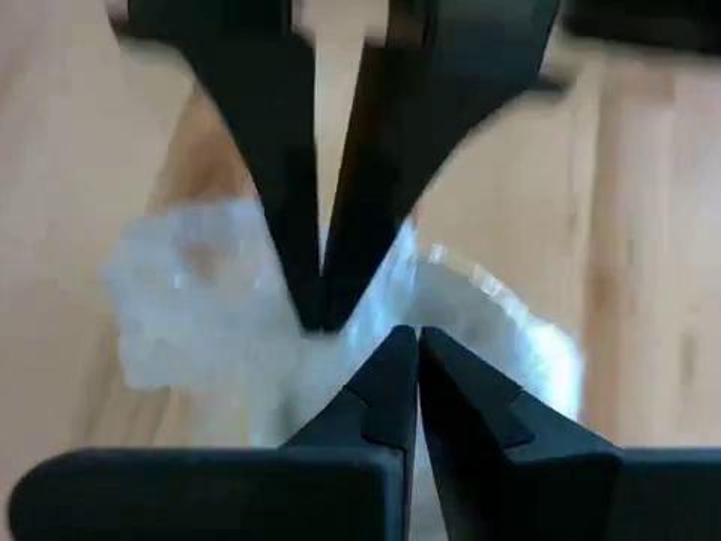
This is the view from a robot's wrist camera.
> From the camera's point of view, which is nearer: the point at (126, 114) or the point at (589, 472)?
the point at (589, 472)
> Given the point at (640, 262) and the point at (346, 412), return the one farther from the camera.
the point at (640, 262)
> In this picture, how far from the camera is the point at (538, 265), in cm?
23cm
> For this image, determine the depth of the point at (81, 389). (Unit: cm)
21cm
> How far is the point at (679, 293) from me, looking through this camera, in cm?
23cm
